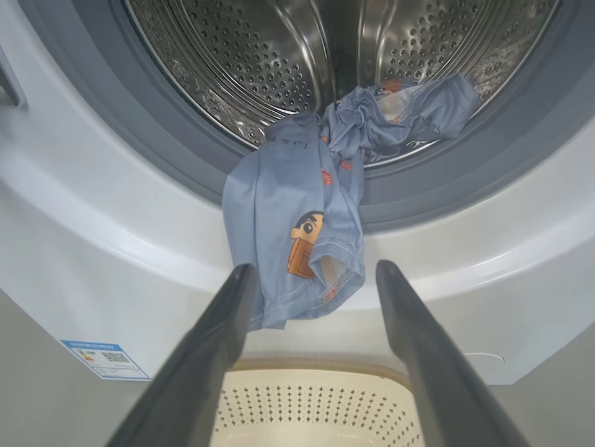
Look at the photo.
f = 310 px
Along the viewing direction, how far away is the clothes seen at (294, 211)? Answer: Its depth is about 20.9 centimeters.
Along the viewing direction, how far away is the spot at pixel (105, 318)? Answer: Its depth is about 30.3 centimeters.
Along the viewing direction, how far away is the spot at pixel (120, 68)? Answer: Its depth is about 17.9 centimeters.
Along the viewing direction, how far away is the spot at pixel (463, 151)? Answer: Its depth is about 22.0 centimeters.
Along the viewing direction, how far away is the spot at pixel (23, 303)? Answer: Its depth is about 29.1 centimeters.
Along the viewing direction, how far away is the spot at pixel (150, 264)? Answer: Its depth is about 25.3 centimeters.
